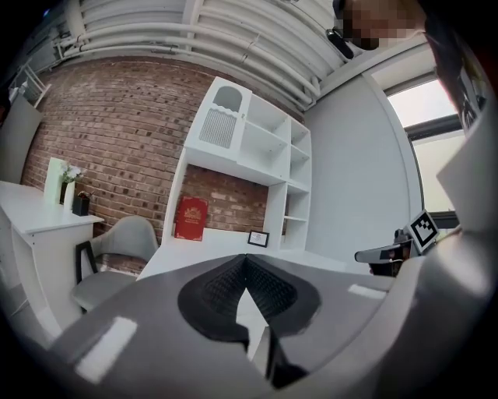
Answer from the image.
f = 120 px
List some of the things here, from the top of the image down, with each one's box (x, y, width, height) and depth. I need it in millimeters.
1. white shelf cabinet: [163, 77, 148, 173], 664 mm
2. red book: [174, 196, 34, 45], 710 mm

